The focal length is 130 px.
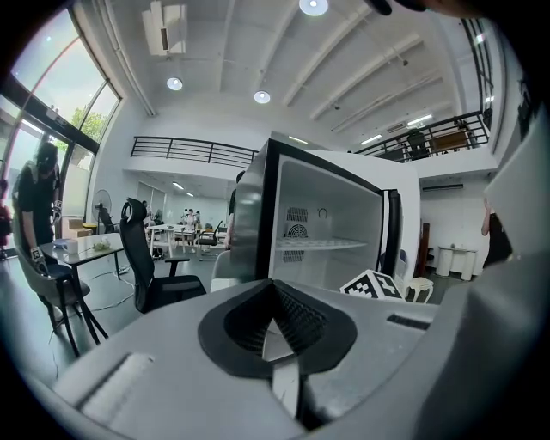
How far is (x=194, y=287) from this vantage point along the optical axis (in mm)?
744

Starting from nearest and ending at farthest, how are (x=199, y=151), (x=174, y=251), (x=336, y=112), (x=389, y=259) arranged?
(x=389, y=259), (x=174, y=251), (x=199, y=151), (x=336, y=112)

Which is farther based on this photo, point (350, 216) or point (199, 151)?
point (199, 151)

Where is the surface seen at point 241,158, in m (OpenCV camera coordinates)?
(-1.121, -2.034, 4.117)

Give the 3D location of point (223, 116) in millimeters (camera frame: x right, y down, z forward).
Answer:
(-1784, -3629, 3753)

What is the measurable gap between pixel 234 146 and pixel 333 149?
4.482 meters

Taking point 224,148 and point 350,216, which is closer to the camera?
point 350,216

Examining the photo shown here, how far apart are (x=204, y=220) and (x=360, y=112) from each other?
25.206 feet

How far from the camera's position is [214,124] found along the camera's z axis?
3696mm

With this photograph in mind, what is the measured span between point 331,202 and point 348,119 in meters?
6.364

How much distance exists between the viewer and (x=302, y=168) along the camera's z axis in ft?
0.728

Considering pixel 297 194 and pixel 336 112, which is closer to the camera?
pixel 297 194

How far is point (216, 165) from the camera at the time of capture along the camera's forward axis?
3.883 meters

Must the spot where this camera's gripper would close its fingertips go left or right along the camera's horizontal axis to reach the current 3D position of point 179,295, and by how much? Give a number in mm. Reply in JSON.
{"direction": "left", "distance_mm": 624}

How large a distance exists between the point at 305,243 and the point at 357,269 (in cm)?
25.6

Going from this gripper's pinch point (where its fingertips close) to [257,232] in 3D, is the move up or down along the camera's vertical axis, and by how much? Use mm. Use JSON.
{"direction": "up", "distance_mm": 33}

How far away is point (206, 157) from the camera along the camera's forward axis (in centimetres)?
376.3

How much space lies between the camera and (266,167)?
186 millimetres

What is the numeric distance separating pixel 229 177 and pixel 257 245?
4.348 metres

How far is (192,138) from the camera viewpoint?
11.565 ft

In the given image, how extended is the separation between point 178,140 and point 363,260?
5299 mm

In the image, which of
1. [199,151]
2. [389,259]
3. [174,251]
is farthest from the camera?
[199,151]

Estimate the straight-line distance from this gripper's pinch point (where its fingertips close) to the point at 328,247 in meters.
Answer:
0.227

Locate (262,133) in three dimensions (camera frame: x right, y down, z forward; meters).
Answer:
(-0.432, -3.179, 4.358)

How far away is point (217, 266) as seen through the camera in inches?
36.57

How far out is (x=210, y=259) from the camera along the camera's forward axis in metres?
2.949

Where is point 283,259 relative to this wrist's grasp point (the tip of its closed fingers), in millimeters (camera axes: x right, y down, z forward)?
(24, 94, 334)
